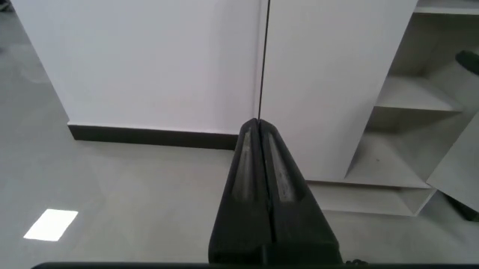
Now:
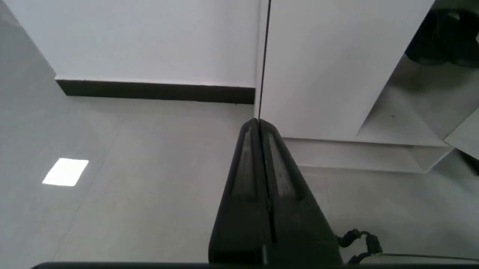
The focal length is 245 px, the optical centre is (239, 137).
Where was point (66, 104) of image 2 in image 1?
[72, 148]
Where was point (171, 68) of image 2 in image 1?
[175, 116]
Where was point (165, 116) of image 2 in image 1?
[166, 160]
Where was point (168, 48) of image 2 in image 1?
[175, 99]
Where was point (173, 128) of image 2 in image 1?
[174, 171]
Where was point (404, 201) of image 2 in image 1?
[398, 243]
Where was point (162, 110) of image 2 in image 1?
[165, 154]
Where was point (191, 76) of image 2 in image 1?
[194, 124]
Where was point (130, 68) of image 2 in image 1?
[139, 116]
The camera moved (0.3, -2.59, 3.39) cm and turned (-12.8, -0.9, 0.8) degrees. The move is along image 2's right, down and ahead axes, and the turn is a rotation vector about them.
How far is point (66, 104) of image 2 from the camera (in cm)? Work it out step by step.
Same point in image 1: (72, 148)
Lens distortion: small
With the camera's turn undone = (72, 148) rotated by (12.8, 0.9, -0.8) degrees = (75, 95)
Shift in x = 75 − 66 = 9 px, too small to triangulate
Depth by eye ≈ 56.8 cm
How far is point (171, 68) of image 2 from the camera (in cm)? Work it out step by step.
Same point in image 1: (175, 116)
Lens distortion: small
With the camera's turn undone = (175, 116) rotated by (12.8, 0.9, -0.8) degrees = (176, 60)
Shift in y = 60 − 68 = -8 px, too small to triangulate
Depth by eye ≈ 52.2 cm
